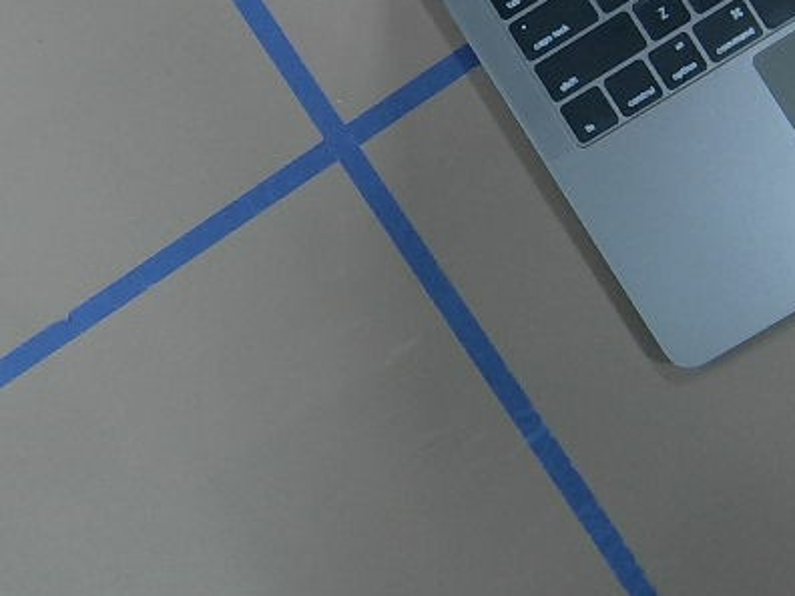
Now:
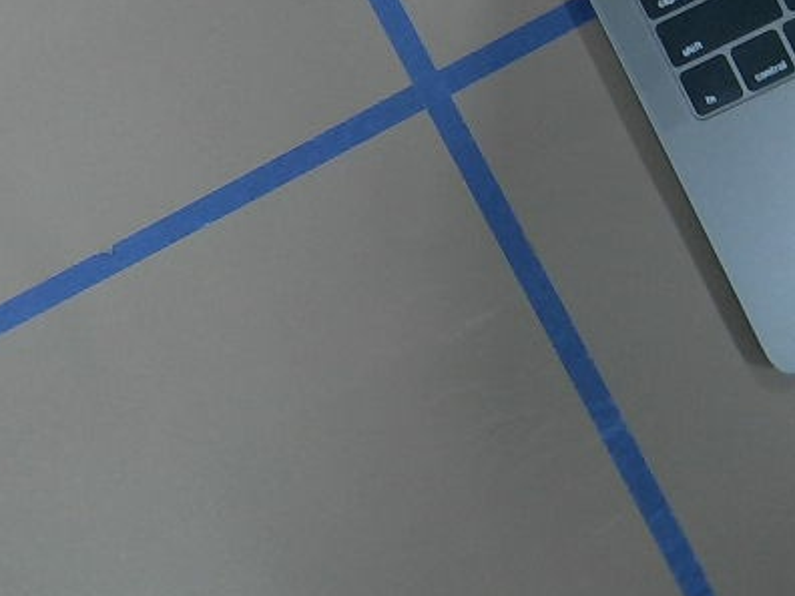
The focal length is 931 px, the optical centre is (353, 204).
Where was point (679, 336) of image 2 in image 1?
[586, 343]
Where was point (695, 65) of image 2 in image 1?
[573, 98]
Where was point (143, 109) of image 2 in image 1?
[84, 187]
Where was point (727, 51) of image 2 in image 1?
[601, 82]
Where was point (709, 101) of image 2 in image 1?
[589, 129]
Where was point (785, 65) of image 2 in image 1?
[654, 90]
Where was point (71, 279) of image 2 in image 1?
[34, 348]
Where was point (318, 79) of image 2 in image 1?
[239, 143]
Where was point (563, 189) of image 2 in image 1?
[468, 221]
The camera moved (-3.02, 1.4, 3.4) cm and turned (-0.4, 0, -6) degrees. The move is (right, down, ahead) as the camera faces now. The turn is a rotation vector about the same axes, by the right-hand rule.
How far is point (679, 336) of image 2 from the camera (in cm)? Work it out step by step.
In image 1: (586, 343)
Lens distortion: small
With the camera's turn undone = (586, 343) rotated by (0.4, 0, 6) degrees = (570, 360)
Shift in x = 570 - 679 = -109 px
Pixels from centre = 570 - 353 = 217 px
Depth = (focal length * move right - pixels from centre * move ahead) / shift = (931 * (-3.02) - 217 * 3.4) / (-109) = (-2811.62 - 737.8) / (-109) = -3549.42 / (-109) = 32.6 cm
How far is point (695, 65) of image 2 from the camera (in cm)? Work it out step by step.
In image 1: (573, 98)
Lens distortion: small
With the camera's turn undone = (573, 98) rotated by (0.4, 0, 6) degrees = (583, 115)
Shift in x = 583 - 695 = -112 px
Pixels from centre = 583 - 353 = 230 px
Depth = (focal length * move right - pixels from centre * move ahead) / shift = (931 * (-3.02) - 230 * 3.4) / (-112) = (-2811.62 - 782) / (-112) = -3593.62 / (-112) = 32.1 cm
